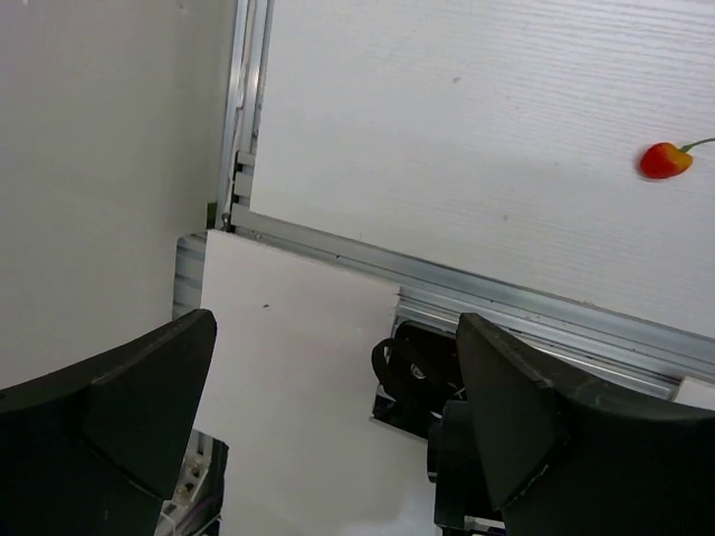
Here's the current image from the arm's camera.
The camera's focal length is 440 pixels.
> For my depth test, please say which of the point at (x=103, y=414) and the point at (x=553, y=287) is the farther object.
The point at (x=553, y=287), I'd say.
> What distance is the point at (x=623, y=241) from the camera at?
It's roughly 295 millimeters from the lens.
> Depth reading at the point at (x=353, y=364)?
I'd say 388 millimeters.
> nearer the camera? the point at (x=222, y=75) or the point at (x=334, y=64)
The point at (x=334, y=64), I think.
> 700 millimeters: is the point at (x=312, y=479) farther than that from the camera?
no
